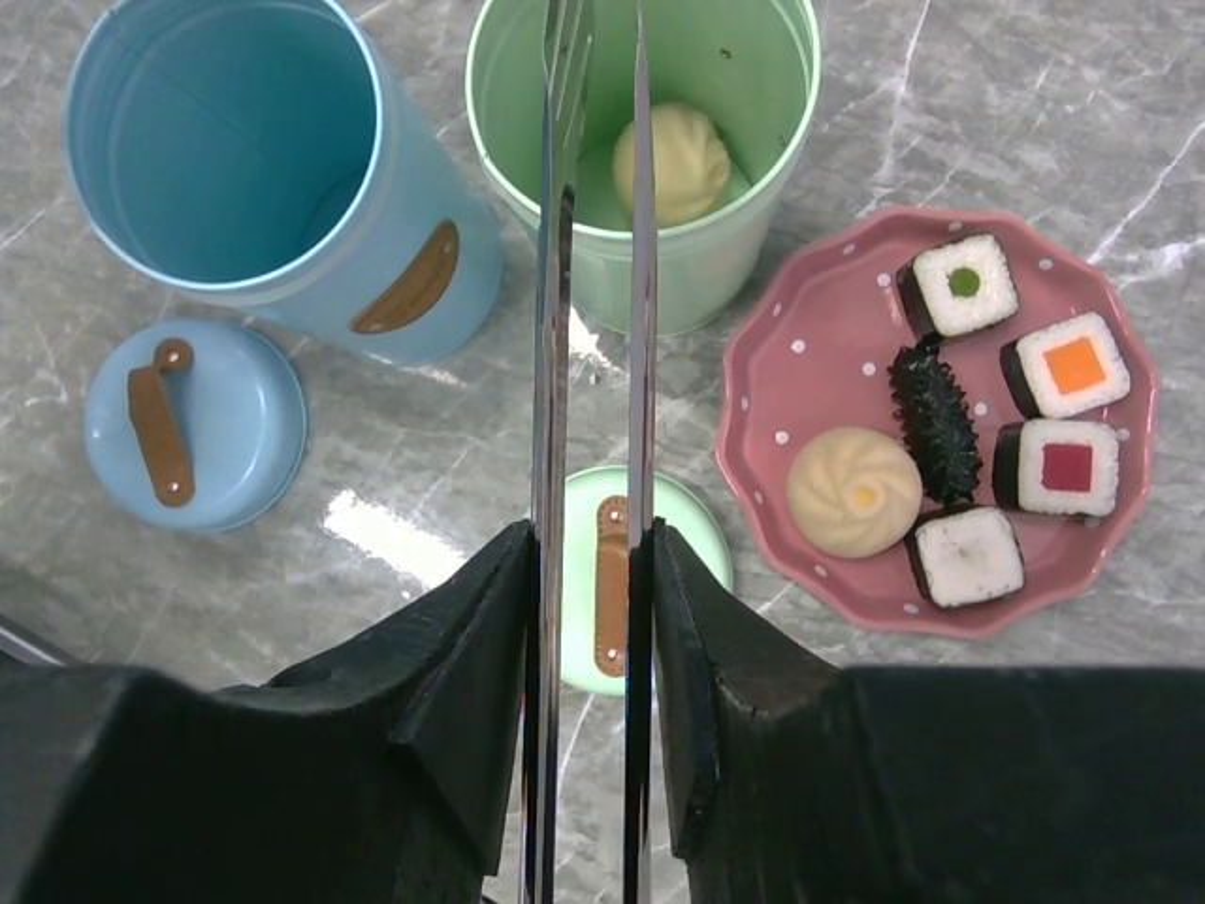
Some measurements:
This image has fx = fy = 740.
how wide would u say the pink plate is Answer: Approximately 7.4 inches.
Tell me how far into the scene the pink plate sits, measured from the camera. Answer: Approximately 13.9 inches.
